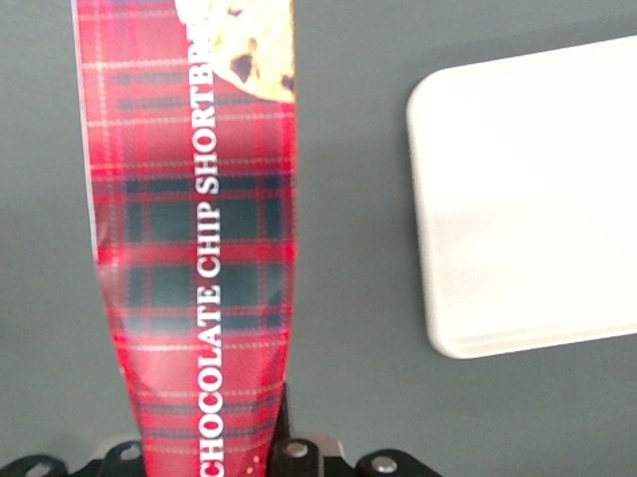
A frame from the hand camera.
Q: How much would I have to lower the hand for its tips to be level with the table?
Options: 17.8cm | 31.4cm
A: 31.4cm
